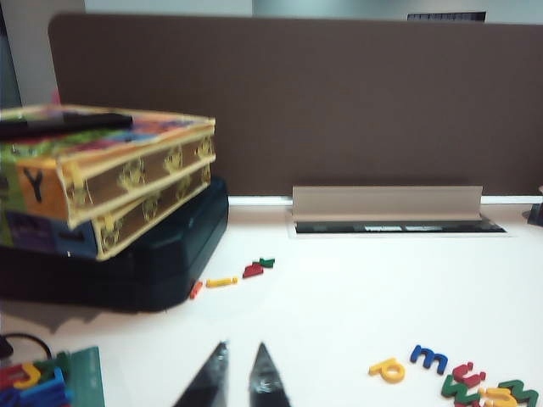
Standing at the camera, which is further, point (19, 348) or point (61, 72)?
point (61, 72)

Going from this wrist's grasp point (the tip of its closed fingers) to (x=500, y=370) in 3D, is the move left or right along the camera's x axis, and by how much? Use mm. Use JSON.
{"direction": "right", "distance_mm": 225}

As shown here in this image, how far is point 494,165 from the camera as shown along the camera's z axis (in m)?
0.754

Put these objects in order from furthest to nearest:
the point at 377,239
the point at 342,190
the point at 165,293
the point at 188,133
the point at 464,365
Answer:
the point at 342,190 → the point at 377,239 → the point at 188,133 → the point at 165,293 → the point at 464,365

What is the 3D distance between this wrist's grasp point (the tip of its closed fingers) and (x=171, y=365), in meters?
0.326

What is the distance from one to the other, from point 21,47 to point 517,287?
192.0cm

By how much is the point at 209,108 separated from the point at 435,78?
0.404m

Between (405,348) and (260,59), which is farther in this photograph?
(260,59)

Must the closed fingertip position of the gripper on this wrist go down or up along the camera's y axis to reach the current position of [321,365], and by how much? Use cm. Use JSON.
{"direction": "down", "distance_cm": 12.2}

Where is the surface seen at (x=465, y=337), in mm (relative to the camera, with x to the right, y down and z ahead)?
(203, 145, 422)

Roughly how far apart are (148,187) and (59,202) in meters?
0.105

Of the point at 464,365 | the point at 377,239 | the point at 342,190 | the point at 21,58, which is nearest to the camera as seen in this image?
the point at 464,365

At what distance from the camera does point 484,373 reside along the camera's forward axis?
0.366m

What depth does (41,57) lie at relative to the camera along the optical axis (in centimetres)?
161.7

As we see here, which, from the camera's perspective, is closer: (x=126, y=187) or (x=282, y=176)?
(x=126, y=187)

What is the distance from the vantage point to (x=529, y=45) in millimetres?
667

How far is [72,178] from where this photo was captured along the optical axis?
343 mm

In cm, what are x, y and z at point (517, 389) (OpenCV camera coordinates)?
(21.5, 16.7, 34.7)

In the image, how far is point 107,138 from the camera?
0.430 meters

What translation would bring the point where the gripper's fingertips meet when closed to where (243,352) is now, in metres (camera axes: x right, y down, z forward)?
(-0.027, 0.115, 0.304)

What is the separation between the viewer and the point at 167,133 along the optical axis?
46.1cm

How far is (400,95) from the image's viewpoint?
2.275 ft

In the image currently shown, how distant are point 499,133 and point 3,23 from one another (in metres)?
1.849

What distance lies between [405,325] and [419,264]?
0.488ft

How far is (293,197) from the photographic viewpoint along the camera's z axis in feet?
2.371

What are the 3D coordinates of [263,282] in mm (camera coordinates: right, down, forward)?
(-21, 105, 517)

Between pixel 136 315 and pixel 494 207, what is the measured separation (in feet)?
2.277
